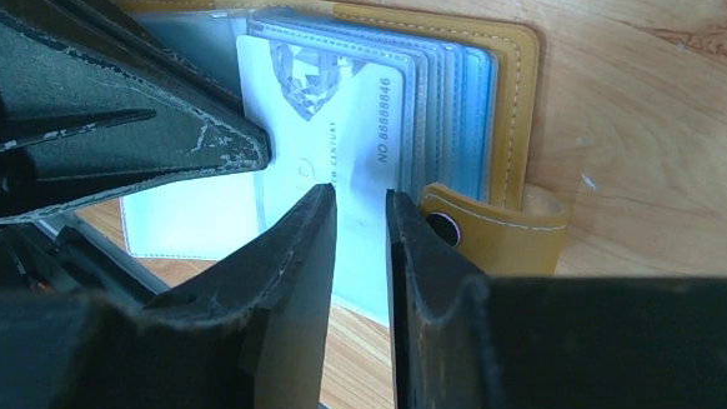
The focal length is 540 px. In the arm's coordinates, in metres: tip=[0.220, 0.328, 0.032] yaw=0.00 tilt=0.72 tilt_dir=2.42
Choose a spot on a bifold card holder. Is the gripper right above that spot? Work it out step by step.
Bifold card holder: at (384, 91)
Going straight down, the gripper lands at: (372, 188)
Offset right in the image: about 0.004 m
Offset up in the image: about 0.030 m
Image right, in the arm's axes = (cos(yaw), sin(yaw)) = (cos(0.00), sin(0.00)) = (1.000, 0.000)
Image up, in the arm's axes = (-sin(yaw), cos(yaw)) = (0.000, 1.000)
Move = offset right * image right + offset up * image up = 0.004 * (1.000, 0.000) + 0.030 * (0.000, 1.000) = (0.004, 0.030) m
New position = tip + move = (0.220, 0.328) + (0.004, 0.030) = (0.224, 0.358) m
Length of the move = sqrt(0.004^2 + 0.030^2) = 0.030 m
Lined up (within 0.02 m)? 0.030 >= 0.02, so no
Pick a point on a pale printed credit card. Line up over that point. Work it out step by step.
Pale printed credit card: at (321, 98)
Going straight down, the gripper lands at: (372, 188)
Offset right in the image: about -0.016 m
Offset up in the image: about 0.025 m
Image right, in the arm's axes = (cos(yaw), sin(yaw)) = (cos(0.00), sin(0.00)) = (1.000, 0.000)
Image up, in the arm's axes = (-sin(yaw), cos(yaw)) = (0.000, 1.000)
Move = offset right * image right + offset up * image up = -0.016 * (1.000, 0.000) + 0.025 * (0.000, 1.000) = (-0.016, 0.025) m
New position = tip + move = (0.220, 0.328) + (-0.016, 0.025) = (0.204, 0.353) m
Length of the move = sqrt((-0.016)^2 + 0.025^2) = 0.030 m
Lined up already (within 0.02 m)? 0.030 >= 0.02, so no
